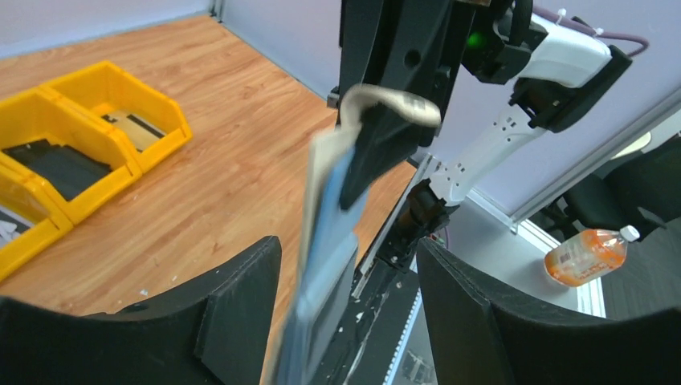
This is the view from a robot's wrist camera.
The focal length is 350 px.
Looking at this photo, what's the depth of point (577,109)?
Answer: 0.453 m
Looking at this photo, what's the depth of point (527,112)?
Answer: 0.502 m
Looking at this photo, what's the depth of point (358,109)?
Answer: 0.170 m
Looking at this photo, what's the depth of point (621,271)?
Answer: 2.639 m
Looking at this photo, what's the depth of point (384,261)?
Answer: 0.667 m
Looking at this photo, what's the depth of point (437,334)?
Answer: 0.111 m
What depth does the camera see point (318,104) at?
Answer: 0.891 m
